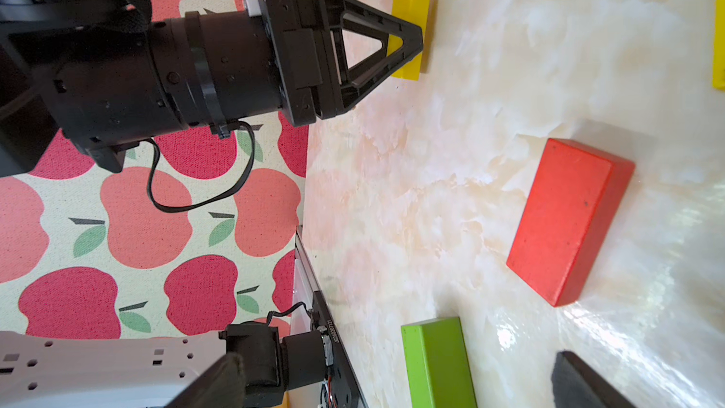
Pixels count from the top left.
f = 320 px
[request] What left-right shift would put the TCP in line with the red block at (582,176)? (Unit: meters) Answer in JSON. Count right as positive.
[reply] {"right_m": 0.070}
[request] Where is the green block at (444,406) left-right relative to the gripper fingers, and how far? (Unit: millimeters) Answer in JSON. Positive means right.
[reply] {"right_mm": 28}
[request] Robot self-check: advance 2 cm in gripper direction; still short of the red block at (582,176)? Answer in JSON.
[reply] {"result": true}
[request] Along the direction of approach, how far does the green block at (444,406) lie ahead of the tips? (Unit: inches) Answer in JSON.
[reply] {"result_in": 2.1}
